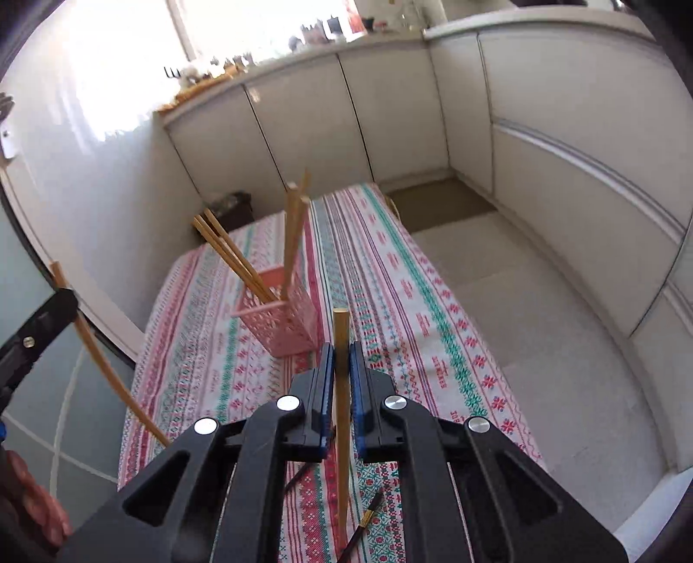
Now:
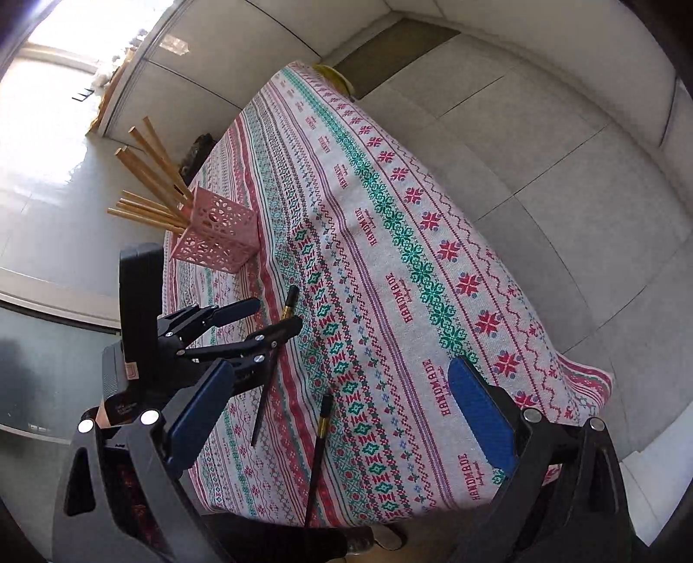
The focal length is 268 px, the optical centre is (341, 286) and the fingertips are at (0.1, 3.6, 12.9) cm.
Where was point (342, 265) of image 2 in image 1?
[413, 395]
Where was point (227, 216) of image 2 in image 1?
[305, 308]
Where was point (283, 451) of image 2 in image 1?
[302, 536]
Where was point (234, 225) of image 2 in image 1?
[307, 319]
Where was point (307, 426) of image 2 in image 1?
[346, 517]
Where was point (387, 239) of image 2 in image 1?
[456, 386]
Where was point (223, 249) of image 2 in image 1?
[285, 334]
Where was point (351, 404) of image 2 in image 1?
[401, 502]
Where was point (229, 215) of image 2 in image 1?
[306, 308]
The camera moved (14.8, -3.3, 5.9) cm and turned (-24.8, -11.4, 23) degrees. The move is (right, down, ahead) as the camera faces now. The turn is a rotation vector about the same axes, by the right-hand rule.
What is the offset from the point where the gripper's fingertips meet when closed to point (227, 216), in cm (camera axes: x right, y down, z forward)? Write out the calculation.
Same point in image 1: (305, 308)
Lens distortion: too large to triangulate
Estimated depth ~ 30.5 cm
Right of the camera ~ -14.3 cm
Down from the camera ~ -8.7 cm
Offset = (right, down, depth) - fingertips = (-14.3, -8.7, 30.5) - (0.1, 3.6, 12.9) = (-14.4, -12.3, 17.6) cm
Between the fingers? no
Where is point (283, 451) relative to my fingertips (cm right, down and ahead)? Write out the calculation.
Same point in image 1: (302, 536)
Lens distortion: too large to triangulate
Estimated depth ~ 23.8 cm
Right of the camera ~ -6.1 cm
Down from the camera ~ 17.4 cm
Offset = (right, down, depth) - fingertips = (-6.1, 17.4, 23.8) - (0.1, 3.6, 12.9) = (-6.2, 13.8, 10.9) cm
Between the fingers? no
